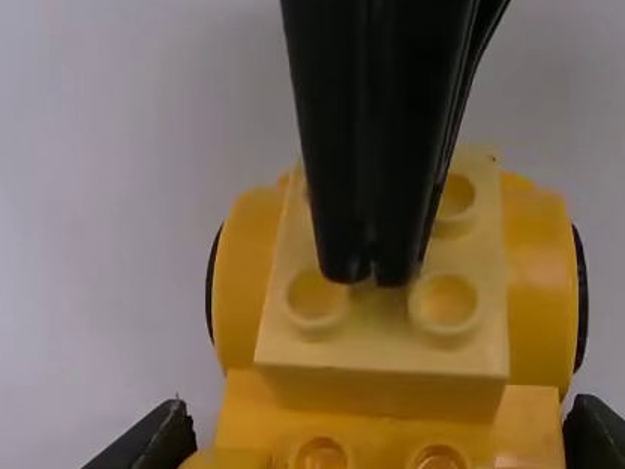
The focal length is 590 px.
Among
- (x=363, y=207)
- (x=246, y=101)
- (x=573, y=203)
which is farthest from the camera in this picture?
(x=246, y=101)

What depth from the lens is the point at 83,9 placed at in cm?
19.0

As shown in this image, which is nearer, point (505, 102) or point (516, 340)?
point (516, 340)

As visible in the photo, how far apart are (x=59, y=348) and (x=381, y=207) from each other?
9.0 centimetres

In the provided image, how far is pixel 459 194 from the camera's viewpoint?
79 millimetres

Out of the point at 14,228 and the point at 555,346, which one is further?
the point at 14,228

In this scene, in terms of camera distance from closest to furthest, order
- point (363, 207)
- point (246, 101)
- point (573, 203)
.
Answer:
point (363, 207)
point (573, 203)
point (246, 101)

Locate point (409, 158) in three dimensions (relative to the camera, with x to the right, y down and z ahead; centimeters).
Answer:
(1.0, -0.8, 5.9)

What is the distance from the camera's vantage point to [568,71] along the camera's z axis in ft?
0.478

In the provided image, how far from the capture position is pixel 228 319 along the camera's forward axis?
8.7 centimetres

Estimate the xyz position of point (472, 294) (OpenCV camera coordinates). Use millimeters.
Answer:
(20, 7, 71)

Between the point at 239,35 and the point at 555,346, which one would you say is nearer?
the point at 555,346

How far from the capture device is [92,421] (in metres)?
0.115

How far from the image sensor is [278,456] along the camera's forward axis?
80 mm

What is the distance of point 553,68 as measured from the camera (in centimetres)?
14.7

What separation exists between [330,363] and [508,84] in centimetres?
10.5

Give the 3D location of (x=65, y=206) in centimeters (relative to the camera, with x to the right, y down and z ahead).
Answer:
(-5.9, -0.7, 14.5)

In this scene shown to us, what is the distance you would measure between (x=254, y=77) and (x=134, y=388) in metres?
0.087

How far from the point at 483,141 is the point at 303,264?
7.8cm

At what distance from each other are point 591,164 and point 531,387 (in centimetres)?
7.0

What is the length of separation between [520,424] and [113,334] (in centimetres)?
8.3

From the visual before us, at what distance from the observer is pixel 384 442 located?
78 millimetres

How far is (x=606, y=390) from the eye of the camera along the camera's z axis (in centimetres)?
10.2
